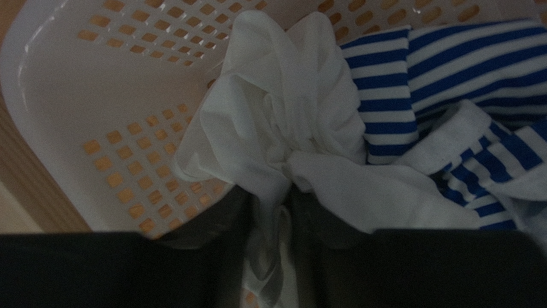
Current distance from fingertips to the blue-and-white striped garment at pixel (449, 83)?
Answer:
approximately 9.3 cm
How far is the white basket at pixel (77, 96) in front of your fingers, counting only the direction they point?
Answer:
approximately 3.0 cm
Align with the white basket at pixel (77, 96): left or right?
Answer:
left
